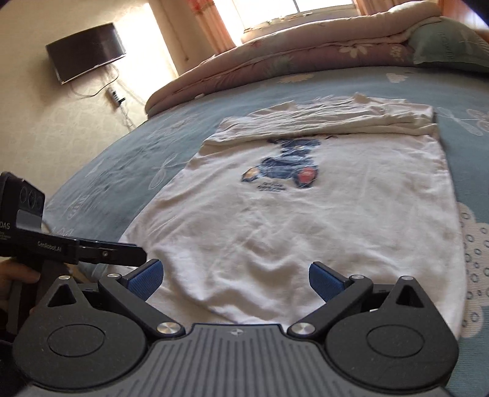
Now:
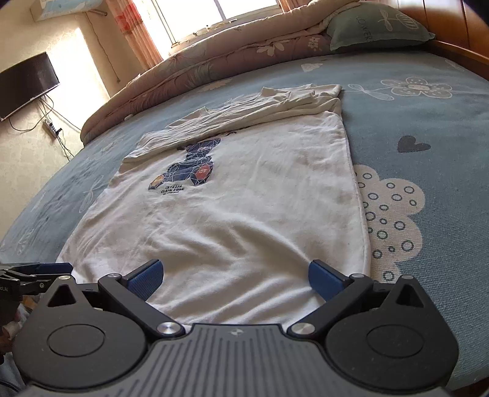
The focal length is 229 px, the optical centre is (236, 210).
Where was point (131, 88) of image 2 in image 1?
[204, 68]
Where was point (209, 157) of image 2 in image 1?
[311, 159]
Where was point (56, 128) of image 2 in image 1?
[119, 97]
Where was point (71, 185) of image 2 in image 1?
[135, 157]
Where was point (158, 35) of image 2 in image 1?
[230, 20]
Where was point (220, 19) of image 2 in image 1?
[295, 11]
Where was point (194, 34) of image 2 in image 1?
[267, 23]
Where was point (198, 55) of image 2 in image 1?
[279, 45]
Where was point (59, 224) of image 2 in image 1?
[122, 197]
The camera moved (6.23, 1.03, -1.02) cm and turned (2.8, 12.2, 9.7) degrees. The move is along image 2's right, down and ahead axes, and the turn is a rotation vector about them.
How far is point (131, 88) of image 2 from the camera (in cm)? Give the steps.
Same point in image 1: (204, 68)
Lens distortion: too large to triangulate
Depth: about 105.5 cm
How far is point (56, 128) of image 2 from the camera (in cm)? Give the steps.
Same point in image 1: (119, 97)
Lens distortion: too large to triangulate
Depth: about 148.5 cm
